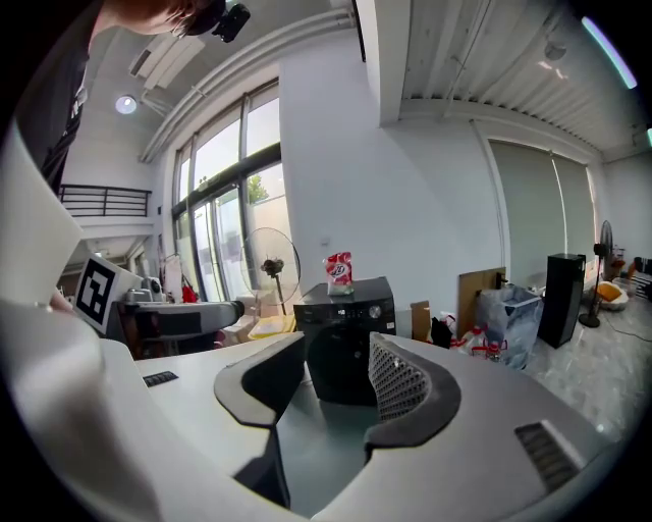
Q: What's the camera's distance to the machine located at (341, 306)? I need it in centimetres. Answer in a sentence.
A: The range from the camera to the machine located at (341, 306) is 82.3 cm.
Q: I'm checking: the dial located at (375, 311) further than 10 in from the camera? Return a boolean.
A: True
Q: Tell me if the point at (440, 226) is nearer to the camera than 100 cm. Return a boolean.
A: False
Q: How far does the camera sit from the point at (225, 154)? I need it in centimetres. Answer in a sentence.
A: The point at (225, 154) lies at roughly 222.5 cm from the camera.
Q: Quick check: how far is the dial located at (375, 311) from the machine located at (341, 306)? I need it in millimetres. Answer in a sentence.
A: A string stretched from the dial located at (375, 311) to the machine located at (341, 306) would measure 182 mm.
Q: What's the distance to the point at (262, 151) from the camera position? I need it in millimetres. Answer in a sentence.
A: The z-distance from the camera to the point at (262, 151) is 1975 mm.
